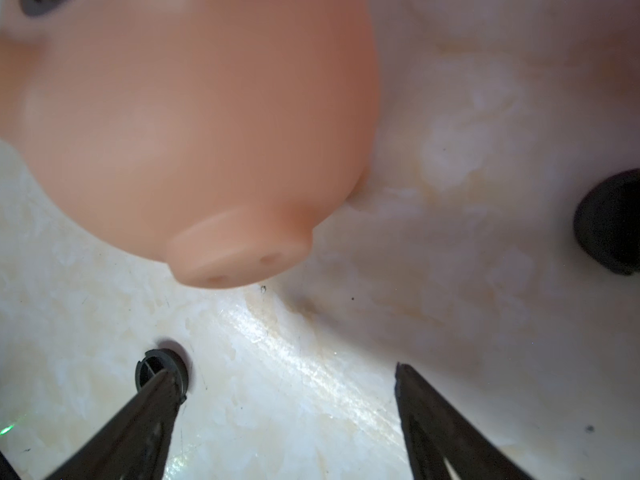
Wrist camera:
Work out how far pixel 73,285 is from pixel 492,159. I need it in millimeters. 261 millimetres
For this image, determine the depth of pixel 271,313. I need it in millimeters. 143 millimetres or so.
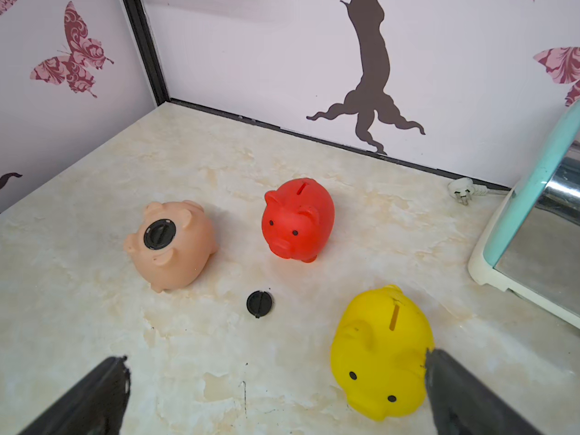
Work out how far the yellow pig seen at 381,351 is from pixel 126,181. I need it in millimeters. 587 millimetres
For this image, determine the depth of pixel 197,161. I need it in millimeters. 682 millimetres or so.
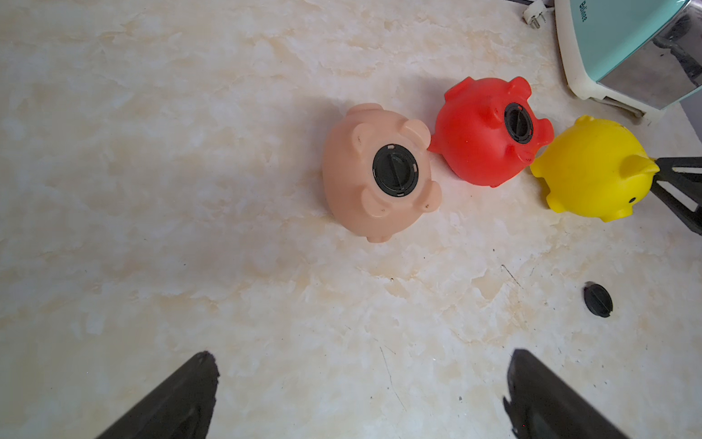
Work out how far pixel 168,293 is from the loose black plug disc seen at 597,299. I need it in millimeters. 483 millimetres
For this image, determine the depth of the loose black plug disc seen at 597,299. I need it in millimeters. 379 millimetres or so.
